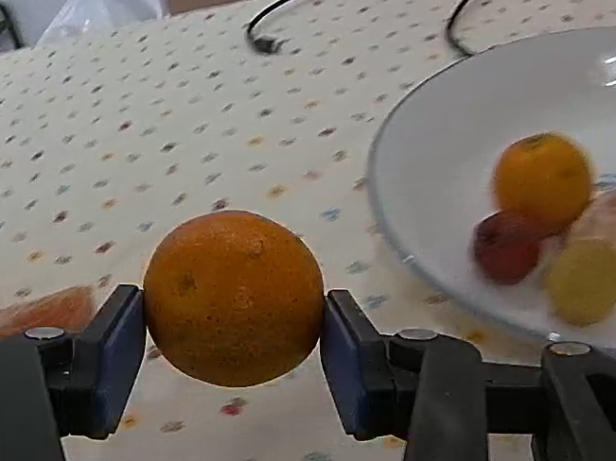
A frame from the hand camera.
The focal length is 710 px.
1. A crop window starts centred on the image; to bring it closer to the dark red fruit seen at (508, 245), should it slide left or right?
Right.
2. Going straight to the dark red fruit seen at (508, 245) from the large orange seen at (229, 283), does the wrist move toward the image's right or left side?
Right.
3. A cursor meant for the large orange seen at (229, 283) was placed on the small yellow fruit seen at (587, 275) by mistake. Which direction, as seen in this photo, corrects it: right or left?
Left.
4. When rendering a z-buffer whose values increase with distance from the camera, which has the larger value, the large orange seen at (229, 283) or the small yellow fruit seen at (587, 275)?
The small yellow fruit.
